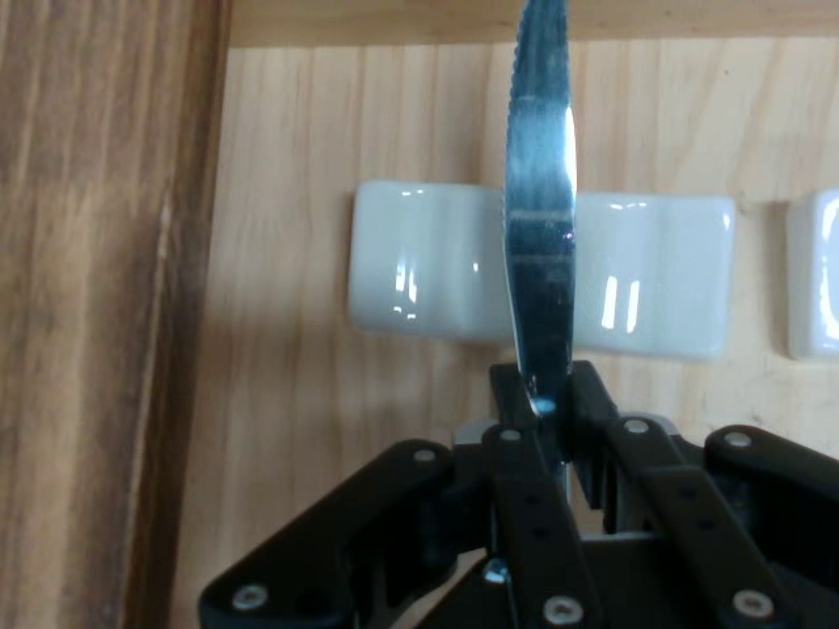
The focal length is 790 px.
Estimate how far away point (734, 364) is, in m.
0.217
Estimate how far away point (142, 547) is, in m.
0.129
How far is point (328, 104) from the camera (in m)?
0.249
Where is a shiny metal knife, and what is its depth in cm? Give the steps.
Position in the image: (540, 222)
Endpoints: (505, 207), (574, 207)
Size in the image = 574 - 505 = 69 px
True size ~ 1.5 cm
Distance from the camera = focal length * true size / size in the image = 790 * 1.5 / 69 = 17.2 cm
